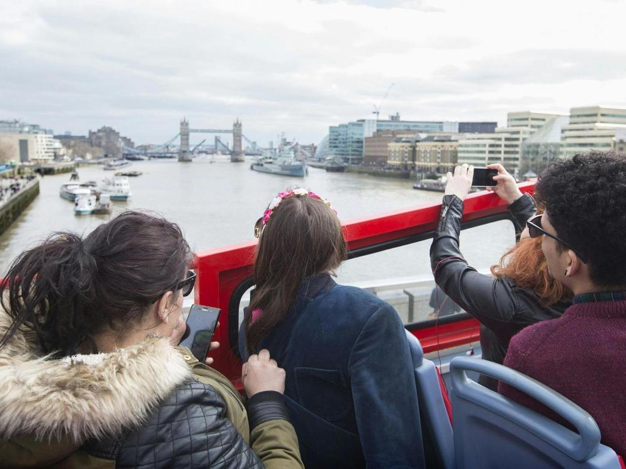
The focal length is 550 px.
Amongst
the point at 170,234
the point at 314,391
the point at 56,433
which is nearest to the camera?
the point at 56,433

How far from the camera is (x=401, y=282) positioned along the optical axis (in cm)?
283

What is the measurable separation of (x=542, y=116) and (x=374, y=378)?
58569 millimetres

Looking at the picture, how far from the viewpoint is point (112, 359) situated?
92 cm

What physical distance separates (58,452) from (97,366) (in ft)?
0.45

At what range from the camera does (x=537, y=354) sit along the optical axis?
1054mm

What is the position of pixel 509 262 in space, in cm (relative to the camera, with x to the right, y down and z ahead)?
(52, 7, 143)

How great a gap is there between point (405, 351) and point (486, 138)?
48.9m

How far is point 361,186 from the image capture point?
28406mm

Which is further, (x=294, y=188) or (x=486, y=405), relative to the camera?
(x=294, y=188)

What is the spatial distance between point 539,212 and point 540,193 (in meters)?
0.32

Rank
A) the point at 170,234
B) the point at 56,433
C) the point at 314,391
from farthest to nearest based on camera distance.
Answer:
the point at 314,391 > the point at 170,234 > the point at 56,433

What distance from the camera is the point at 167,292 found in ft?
3.34

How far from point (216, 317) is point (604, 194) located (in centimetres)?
101

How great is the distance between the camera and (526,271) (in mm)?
1354

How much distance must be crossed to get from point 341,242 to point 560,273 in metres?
0.49

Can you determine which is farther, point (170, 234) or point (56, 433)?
point (170, 234)

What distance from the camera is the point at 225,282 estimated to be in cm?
195

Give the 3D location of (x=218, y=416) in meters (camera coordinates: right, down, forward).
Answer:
(-0.16, 0.31, 0.95)

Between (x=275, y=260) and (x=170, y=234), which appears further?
(x=275, y=260)

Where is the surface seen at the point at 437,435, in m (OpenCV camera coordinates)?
(0.31, 0.50, 1.35)

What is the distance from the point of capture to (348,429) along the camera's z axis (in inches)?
50.6

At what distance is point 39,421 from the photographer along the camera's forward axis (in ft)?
2.73
